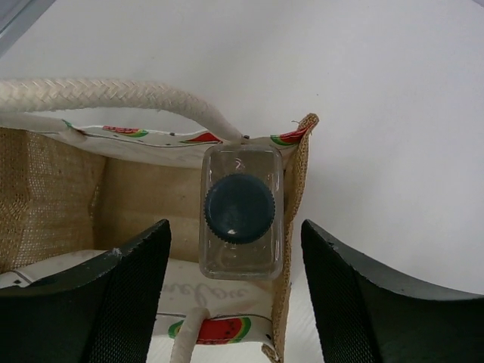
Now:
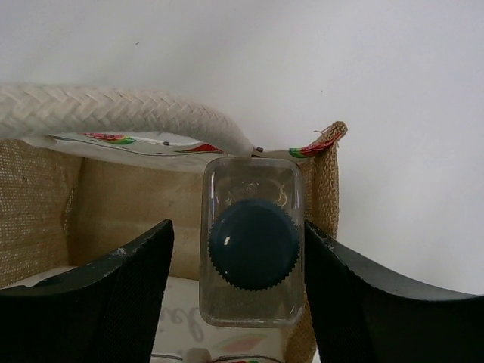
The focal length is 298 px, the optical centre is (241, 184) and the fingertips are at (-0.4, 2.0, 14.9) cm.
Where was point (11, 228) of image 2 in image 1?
[50, 211]
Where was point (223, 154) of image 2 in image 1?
[218, 143]
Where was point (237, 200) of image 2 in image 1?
[226, 174]
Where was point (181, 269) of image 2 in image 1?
[190, 255]
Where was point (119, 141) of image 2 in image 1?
[136, 134]
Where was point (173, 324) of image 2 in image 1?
[182, 295]
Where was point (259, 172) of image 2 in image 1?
[247, 156]
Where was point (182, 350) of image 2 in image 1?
[188, 311]
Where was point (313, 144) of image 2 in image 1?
[290, 132]
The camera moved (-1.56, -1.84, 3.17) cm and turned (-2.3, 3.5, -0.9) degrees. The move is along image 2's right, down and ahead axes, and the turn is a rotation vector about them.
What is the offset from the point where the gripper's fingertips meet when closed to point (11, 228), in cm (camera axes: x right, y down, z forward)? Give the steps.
Same point in image 1: (50, 211)
Lens distortion: small
With the camera's turn undone = (50, 211) rotated by (2.3, -3.5, 0.9) degrees = (23, 197)
Shift in y = 197 - 228 = -31 px
Pixels from centre = 197 - 184 = 13 px
Depth = (focal length · move down - pixels from centre · move ahead) / shift = (298 · (-1.84) - 13 · 3.17) / (-31) = (-548.32 - 41.21) / (-31) = -589.53 / (-31) = 19.0 cm
Right of the camera ≈ -14.9 cm
Down from the camera ≈ 2.9 cm
From the fingertips = (right, down, depth) - fingertips = (-14.9, 2.9, 19.0) - (-0.4, 2.0, 14.9) = (-14.5, 0.9, 4.1) cm
Between the fingers? no
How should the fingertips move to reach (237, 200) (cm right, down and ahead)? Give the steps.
Same point in image 1: (226, 174)
Lens distortion: small
With the camera's turn undone = (226, 174) rotated by (2.3, -3.5, 0.9) degrees = (208, 162)
Shift in y = 162 - 200 = -38 px
Pixels from centre = 162 - 184 = -22 px
Depth = (focal length · move down - pixels from centre · move ahead) / shift = (298 · (-1.84) - (-22) · 3.17) / (-38) = (-548.32 - (-69.74)) / (-38) = -478.58 / (-38) = 12.6 cm
Right of the camera = (x - centre x) · depth / focal length = (237 - 241) · 12.6 / 298 = -0.2 cm
Down from the camera = (y - centre y) · depth / focal length = (200 - 184) · 12.6 / 298 = 0.7 cm
From the fingertips = (right, down, depth) - fingertips = (-0.2, 0.7, 12.6) - (-0.4, 2.0, 14.9) = (0.2, -1.3, -2.3) cm
Between the fingers? no
